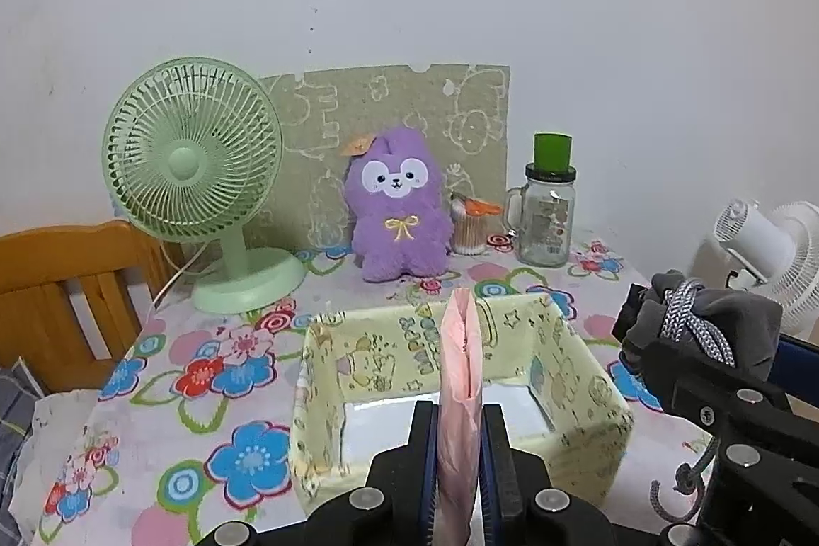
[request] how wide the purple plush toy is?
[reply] 12.5 centimetres
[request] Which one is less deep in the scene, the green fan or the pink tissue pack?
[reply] The pink tissue pack
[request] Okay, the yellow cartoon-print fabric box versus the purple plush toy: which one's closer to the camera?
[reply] The yellow cartoon-print fabric box
